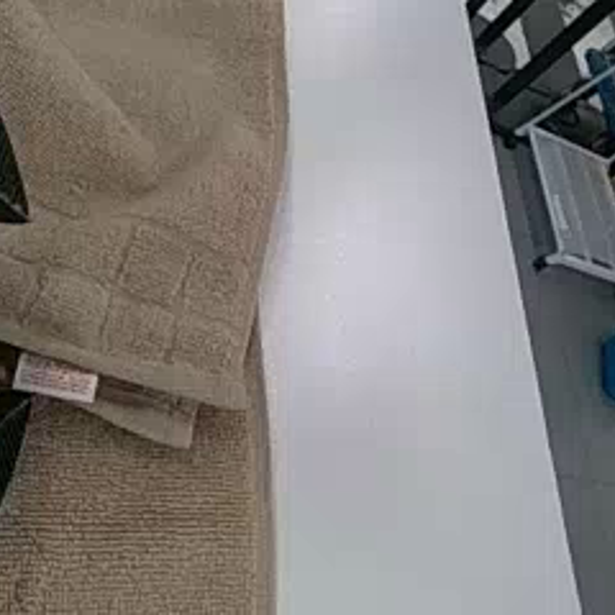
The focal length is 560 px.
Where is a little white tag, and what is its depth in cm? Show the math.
Pixel: (44, 377)
Opposite edges: (16, 369), (96, 389)
Span in the image = √((96 - 16)² + (389 - 369)²) = 82 px
Real span ≈ 2.7 cm
Distance = focal length · real span / span in the image = 560 · 2.7 / 82 = 18.4 cm
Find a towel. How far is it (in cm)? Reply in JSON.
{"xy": [134, 83], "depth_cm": 26.2}
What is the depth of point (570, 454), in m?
1.465
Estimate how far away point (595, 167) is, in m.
2.014
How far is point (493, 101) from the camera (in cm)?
199.2
